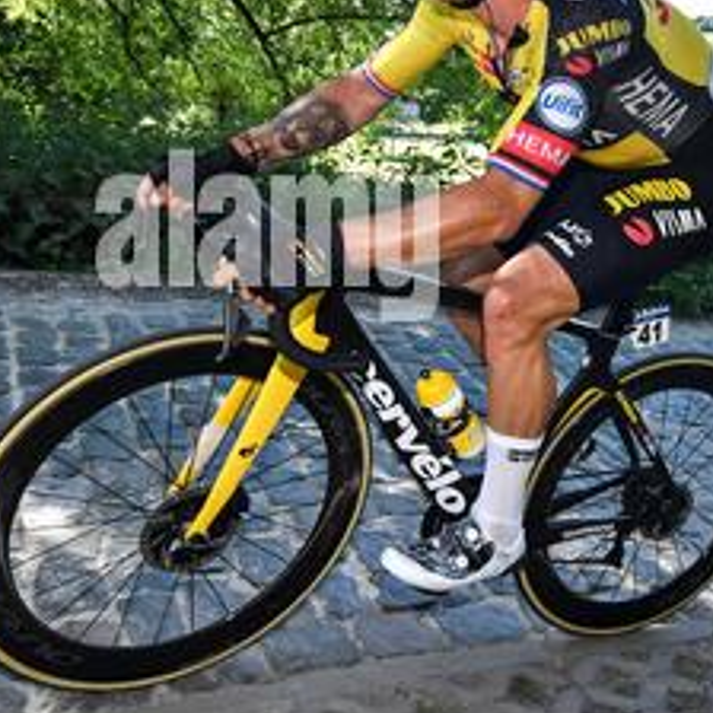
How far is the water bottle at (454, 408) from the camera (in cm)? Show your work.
Endpoints: (423, 370), (479, 455)
True size ≈ 31.3 cm
Size in pixels = √((479 − 423)² + (455 − 370)²) = 102 px
Focal length ≈ 1080 px
Distance from the camera = focal length × true size / size in pixels = 1080 × 31.3 / 102 = 331.4 cm
